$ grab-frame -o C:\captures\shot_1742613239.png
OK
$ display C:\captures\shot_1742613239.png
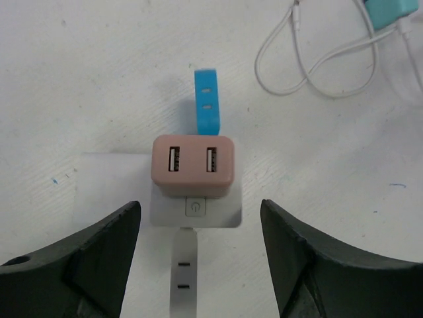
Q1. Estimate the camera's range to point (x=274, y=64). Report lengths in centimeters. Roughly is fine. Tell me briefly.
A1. Looks like 26 centimeters.

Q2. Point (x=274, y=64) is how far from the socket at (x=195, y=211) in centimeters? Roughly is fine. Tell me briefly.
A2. 18 centimeters

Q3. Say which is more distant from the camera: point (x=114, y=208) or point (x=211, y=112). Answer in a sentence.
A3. Point (x=114, y=208) lies farther out.

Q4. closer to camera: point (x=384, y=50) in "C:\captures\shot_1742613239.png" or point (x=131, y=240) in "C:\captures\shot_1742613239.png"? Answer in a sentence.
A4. Pretty sure it's point (x=131, y=240) in "C:\captures\shot_1742613239.png".

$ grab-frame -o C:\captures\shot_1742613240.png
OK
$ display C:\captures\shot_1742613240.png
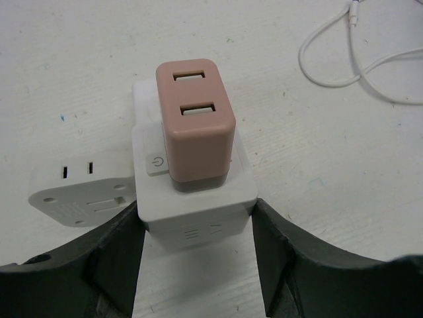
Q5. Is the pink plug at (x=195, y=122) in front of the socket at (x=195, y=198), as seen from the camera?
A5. Yes.

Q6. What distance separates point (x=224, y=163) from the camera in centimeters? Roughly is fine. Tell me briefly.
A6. Depth: 11 centimeters.

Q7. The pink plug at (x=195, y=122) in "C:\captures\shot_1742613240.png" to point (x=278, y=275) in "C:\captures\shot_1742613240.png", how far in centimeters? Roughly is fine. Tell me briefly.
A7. 6 centimeters or so.

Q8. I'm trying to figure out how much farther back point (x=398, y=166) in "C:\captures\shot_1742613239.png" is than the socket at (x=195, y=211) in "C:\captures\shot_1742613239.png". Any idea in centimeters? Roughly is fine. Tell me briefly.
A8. About 14 centimeters.

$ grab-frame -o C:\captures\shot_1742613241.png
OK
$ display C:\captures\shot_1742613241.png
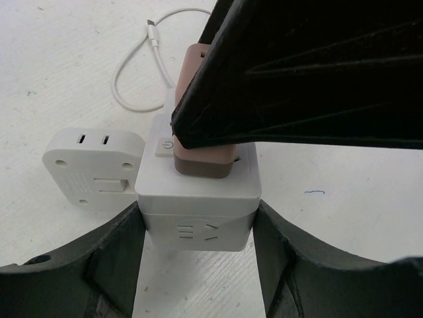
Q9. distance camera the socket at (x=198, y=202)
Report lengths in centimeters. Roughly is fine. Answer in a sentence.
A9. It's roughly 12 centimeters from the lens.

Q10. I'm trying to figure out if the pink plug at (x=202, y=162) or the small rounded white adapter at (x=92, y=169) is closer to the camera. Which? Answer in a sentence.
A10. That would be the pink plug.

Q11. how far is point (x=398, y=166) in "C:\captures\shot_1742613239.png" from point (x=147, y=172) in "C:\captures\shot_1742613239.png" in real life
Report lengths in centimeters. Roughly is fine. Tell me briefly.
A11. roughly 29 centimeters

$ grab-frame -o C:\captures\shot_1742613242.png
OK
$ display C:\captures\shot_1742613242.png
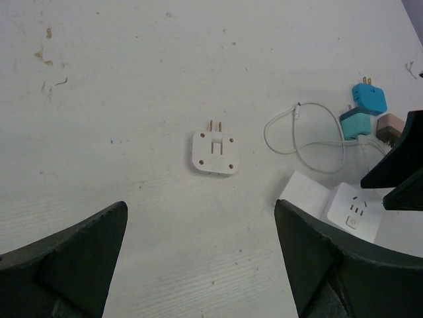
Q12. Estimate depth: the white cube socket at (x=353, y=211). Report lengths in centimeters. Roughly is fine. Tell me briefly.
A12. About 31 centimeters from the camera.

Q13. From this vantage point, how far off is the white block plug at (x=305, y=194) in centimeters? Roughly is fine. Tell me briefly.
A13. About 33 centimeters from the camera.

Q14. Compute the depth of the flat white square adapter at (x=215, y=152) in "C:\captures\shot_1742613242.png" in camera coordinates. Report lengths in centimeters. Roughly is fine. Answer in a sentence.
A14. It's 33 centimeters away.

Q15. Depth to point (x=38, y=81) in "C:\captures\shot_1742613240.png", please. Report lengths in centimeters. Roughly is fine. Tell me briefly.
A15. 21 centimeters from the camera.

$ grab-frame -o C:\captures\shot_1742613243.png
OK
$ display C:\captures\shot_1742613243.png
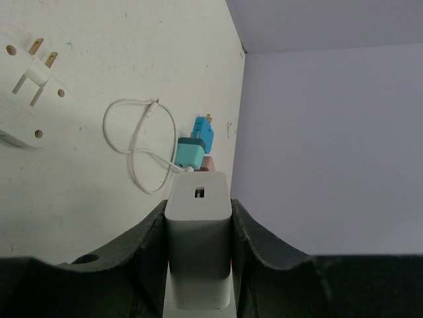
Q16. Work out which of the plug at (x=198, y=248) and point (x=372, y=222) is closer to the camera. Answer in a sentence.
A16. The plug at (x=198, y=248) is closer.

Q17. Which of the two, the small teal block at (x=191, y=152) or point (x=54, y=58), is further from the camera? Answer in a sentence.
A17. The small teal block at (x=191, y=152) is deeper.

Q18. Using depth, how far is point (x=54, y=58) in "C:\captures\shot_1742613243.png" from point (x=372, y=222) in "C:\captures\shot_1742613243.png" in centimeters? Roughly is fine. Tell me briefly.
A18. Estimated: 77 centimeters.

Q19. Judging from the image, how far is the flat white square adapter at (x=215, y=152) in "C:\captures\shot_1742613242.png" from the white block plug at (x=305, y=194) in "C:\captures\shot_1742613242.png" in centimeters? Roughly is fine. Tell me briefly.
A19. Straight line: 13 centimeters.

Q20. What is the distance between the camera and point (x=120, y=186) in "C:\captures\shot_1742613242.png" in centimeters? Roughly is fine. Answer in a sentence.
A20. I'd estimate 29 centimeters.

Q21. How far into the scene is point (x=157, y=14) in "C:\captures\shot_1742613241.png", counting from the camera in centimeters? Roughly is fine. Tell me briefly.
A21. 27 centimeters or so.

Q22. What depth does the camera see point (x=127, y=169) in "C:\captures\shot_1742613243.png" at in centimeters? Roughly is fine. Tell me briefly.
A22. Approximately 30 centimeters.

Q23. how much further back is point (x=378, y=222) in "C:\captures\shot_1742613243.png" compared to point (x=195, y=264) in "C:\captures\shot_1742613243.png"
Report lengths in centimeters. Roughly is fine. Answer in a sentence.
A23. Point (x=378, y=222) in "C:\captures\shot_1742613243.png" is 56 centimeters farther back.

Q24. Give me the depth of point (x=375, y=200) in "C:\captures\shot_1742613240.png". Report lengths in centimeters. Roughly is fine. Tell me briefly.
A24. 21 centimeters from the camera.

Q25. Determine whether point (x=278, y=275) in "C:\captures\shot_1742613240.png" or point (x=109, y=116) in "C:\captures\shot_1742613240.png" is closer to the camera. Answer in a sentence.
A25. Point (x=278, y=275) in "C:\captures\shot_1742613240.png" is closest.

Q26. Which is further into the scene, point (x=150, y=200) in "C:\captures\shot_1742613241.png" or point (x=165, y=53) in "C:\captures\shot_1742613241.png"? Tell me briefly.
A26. point (x=165, y=53) in "C:\captures\shot_1742613241.png"

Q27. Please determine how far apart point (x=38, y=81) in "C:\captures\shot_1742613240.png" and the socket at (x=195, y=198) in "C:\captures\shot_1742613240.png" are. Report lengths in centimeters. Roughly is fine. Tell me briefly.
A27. Somewhere around 19 centimeters.

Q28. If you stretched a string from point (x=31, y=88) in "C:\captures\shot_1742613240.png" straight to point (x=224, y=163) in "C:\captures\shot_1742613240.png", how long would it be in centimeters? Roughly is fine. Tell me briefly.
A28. About 20 centimeters, straight-line.

